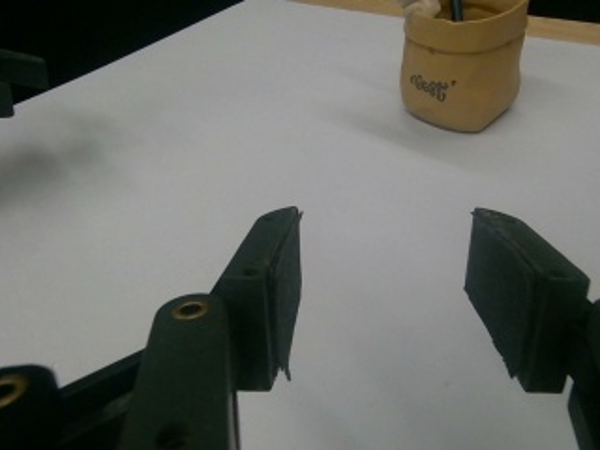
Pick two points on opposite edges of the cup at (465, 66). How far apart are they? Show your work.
Physical size ≈ 7.7 cm
Endpoints: (402, 66), (518, 66)
Size in pixels = 518 - 402 = 116 px
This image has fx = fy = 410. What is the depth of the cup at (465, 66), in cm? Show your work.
Depth = focal length · physical size / size in pixels = 410 · 7.7 / 116 = 27.2 cm
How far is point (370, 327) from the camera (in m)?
0.196
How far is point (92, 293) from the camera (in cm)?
24.1
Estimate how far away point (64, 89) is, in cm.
47.4
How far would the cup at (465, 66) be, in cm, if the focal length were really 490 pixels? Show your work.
Depth = focal length · physical size / size in pixels = 490 · 7.7 / 116 = 32.5 cm
